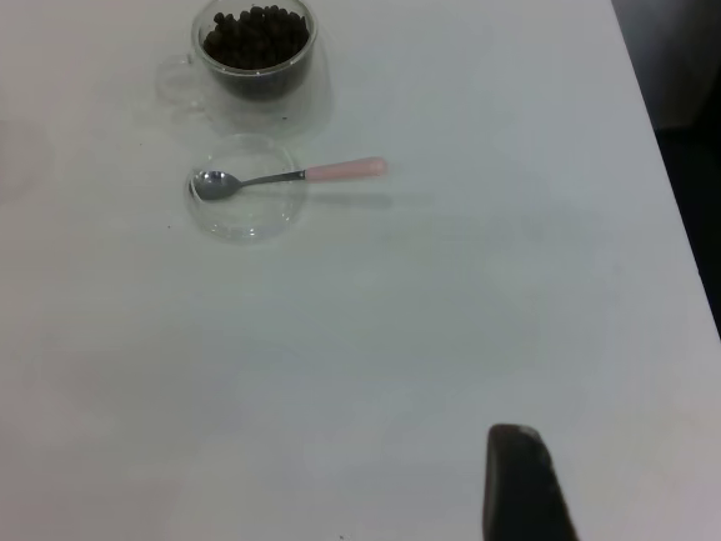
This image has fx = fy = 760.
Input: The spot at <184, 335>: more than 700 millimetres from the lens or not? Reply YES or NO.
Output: NO
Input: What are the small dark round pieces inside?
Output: A clear glass cup
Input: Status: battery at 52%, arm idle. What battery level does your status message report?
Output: My battery level is reported as 52%.
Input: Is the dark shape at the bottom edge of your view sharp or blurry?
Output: It looks blurry.
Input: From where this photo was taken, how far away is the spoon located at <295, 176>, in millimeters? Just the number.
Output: 563
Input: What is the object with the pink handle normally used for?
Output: Stirring or scooping food
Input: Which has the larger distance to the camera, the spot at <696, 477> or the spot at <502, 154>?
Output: spot at <502, 154>
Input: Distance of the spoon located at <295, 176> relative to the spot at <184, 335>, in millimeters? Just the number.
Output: 145
